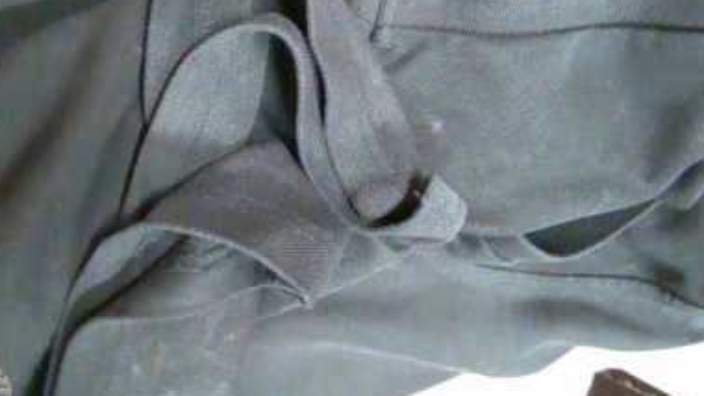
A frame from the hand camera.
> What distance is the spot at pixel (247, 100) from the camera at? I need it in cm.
I'd say 17.8 cm.
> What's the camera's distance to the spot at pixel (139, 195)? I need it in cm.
It's about 17.6 cm away.
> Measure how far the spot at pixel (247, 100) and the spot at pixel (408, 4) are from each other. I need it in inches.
It's about 2.4 in.
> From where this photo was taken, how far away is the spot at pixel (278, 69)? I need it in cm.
Looks like 18.1 cm.
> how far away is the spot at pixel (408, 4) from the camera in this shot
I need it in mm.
That's 193 mm.
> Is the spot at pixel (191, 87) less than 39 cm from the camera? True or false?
True
